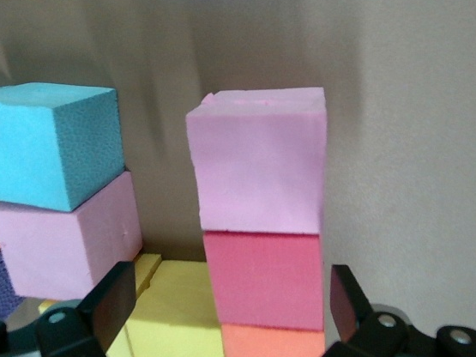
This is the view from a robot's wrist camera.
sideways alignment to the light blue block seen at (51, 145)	9.4 cm left
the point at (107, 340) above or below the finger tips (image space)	below
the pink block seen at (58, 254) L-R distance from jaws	10.6 cm left
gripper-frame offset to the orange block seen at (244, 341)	0.4 cm right; 4.6 cm down; 2.1 cm forward
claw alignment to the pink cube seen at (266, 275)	1.6 cm right; 0.1 cm up
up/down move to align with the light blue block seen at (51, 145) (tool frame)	6.7 cm up
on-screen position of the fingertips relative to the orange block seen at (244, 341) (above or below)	above
